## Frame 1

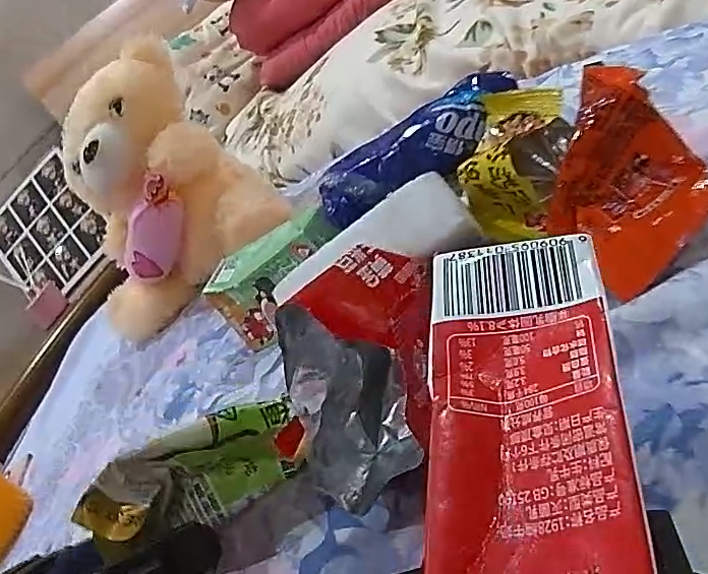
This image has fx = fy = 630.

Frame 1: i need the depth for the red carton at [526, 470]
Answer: 0.086 meters
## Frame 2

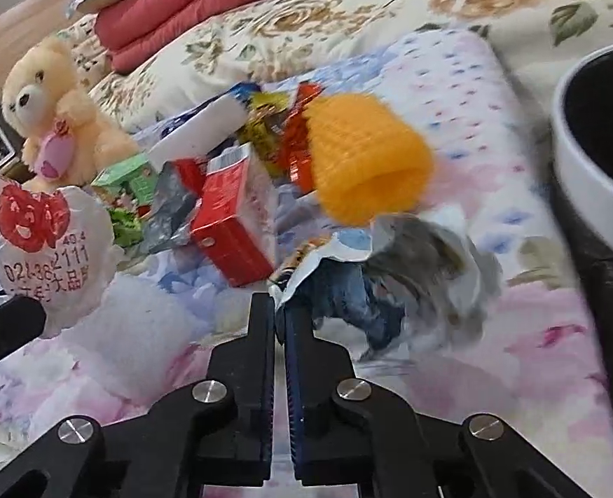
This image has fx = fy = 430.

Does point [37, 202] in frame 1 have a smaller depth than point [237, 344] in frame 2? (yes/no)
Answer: No
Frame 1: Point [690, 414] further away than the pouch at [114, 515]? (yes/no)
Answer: No
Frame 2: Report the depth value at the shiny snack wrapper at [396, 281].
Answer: 0.128 meters
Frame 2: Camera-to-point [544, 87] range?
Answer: 0.386 meters
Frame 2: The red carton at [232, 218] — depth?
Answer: 0.226 meters
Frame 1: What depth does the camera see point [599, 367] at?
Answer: 0.094 meters
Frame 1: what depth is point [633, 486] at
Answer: 0.077 meters
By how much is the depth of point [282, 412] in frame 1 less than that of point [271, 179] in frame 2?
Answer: 0.108 meters
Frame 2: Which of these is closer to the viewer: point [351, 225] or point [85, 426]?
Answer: Point [85, 426]
